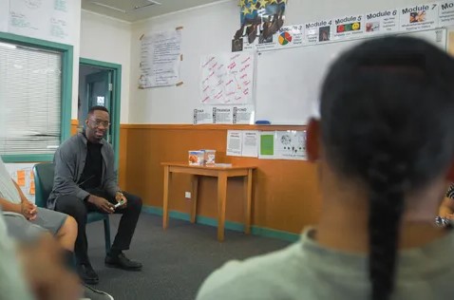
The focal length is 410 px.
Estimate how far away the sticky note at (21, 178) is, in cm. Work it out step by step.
Endpoints: (21, 169), (21, 186)
Physical span ~ 14.9 cm
Span in the image = 186 - 169 = 17 px
Distance = focal length * physical span / span in the image = 410 * 14.9 / 17 = 359.4 cm
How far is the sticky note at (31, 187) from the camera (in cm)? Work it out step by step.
Endpoints: (32, 180), (32, 194)
Physical span ~ 13.4 cm
Span in the image = 194 - 180 = 14 px
Distance = focal length * physical span / span in the image = 410 * 13.4 / 14 = 392.4 cm
